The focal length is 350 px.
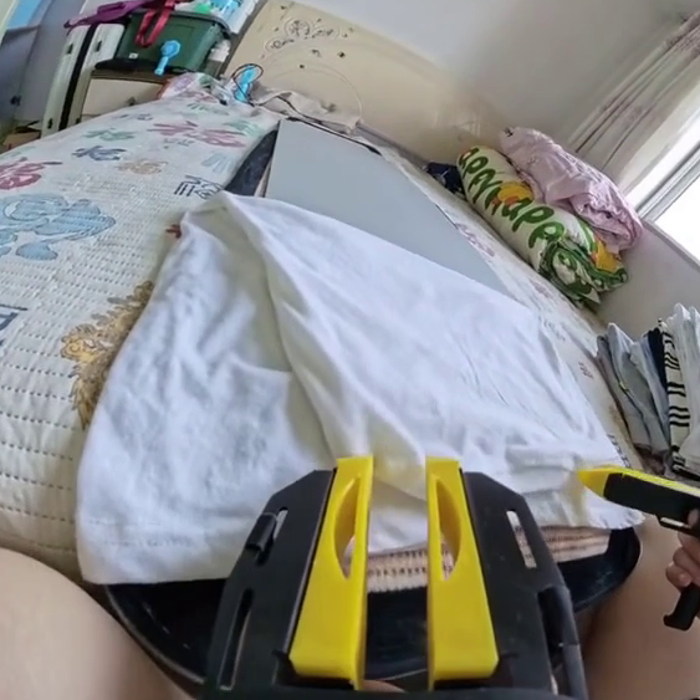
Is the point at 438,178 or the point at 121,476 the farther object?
the point at 438,178

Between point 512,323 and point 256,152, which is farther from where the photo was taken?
point 256,152

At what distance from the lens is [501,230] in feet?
6.427

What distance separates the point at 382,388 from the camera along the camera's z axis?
0.301 meters

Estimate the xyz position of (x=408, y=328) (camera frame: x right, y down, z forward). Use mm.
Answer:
(66, -26, 404)

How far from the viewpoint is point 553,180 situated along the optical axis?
1.728m

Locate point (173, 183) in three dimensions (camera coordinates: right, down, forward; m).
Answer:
(-0.295, -0.293, 0.537)

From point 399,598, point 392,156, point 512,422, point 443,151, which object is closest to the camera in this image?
point 399,598

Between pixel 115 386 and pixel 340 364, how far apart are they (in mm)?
168

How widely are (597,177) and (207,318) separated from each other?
2.345 m

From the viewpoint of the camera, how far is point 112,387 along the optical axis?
0.691 ft

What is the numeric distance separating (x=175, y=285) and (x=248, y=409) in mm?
164

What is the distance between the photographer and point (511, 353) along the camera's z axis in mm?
504

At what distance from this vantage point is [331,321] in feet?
1.079

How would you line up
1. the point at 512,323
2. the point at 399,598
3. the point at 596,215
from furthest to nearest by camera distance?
the point at 596,215
the point at 512,323
the point at 399,598

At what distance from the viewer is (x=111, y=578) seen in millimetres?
132

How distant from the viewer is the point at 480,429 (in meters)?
0.323

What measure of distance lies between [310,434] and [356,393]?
0.049 m

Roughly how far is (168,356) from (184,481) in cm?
10.2

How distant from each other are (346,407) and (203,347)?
124mm

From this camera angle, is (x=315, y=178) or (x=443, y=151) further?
(x=443, y=151)

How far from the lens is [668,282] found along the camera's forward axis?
1577mm

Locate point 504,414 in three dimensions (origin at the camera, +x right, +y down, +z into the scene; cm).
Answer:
(17.2, 6.7, 36.1)
